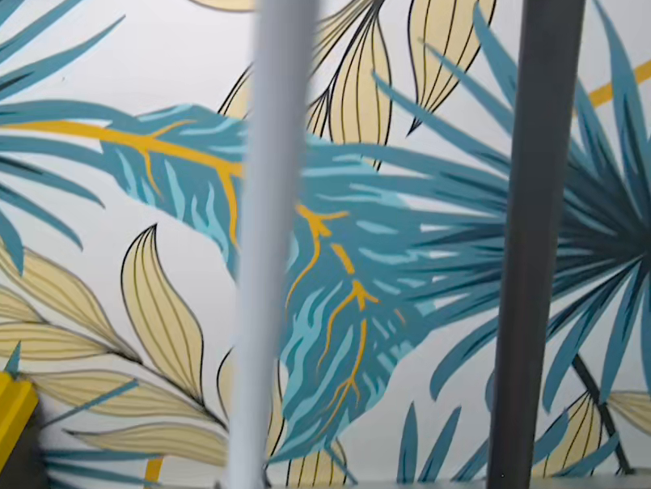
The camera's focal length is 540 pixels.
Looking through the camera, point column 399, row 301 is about sixty-five centimetres away.
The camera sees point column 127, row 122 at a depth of fifty-four centimetres.
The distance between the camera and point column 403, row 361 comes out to sixty-eight centimetres.
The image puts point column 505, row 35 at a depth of fifty-four centimetres.
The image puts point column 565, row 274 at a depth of sixty-five centimetres.
